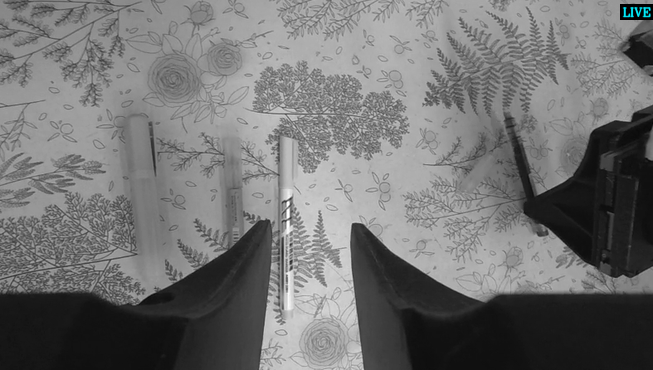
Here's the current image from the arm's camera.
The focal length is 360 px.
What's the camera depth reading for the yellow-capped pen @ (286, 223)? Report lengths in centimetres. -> 28
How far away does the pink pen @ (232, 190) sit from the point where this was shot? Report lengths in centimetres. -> 26
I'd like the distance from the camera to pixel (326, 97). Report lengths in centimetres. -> 29
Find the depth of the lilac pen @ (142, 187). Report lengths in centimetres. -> 24
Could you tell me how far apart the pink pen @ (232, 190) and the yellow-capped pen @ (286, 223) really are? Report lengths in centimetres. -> 5
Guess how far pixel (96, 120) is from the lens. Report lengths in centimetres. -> 26
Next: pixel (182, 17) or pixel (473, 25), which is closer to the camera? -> pixel (182, 17)
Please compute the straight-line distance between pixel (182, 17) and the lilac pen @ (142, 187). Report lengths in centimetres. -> 14
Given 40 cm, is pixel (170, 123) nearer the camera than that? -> yes
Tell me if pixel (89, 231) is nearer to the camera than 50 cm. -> yes
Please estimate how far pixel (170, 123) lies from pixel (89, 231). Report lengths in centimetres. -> 10
